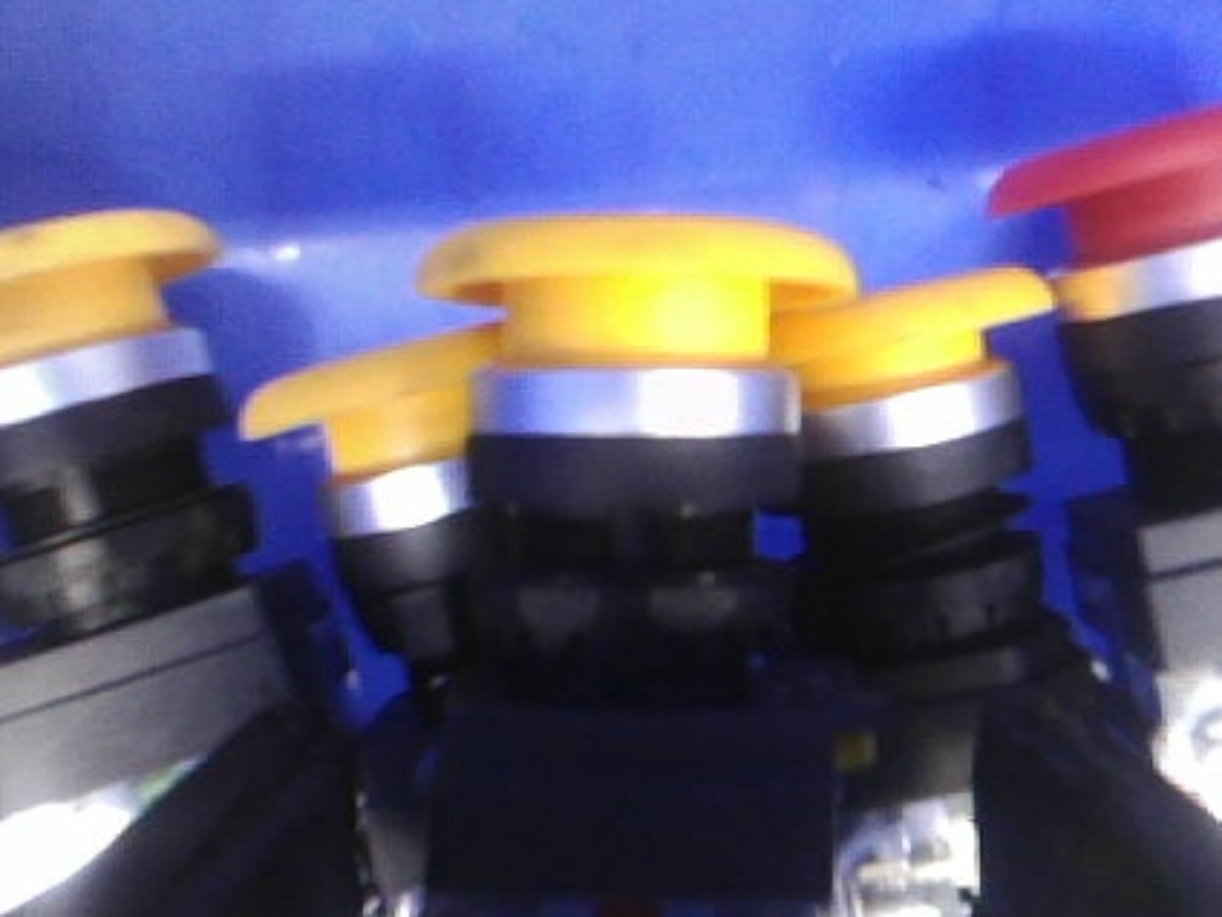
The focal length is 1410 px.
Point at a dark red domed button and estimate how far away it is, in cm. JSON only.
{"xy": [1194, 177], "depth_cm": 13.9}
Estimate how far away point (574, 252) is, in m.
0.114
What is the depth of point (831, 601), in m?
0.145
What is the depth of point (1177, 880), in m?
0.084
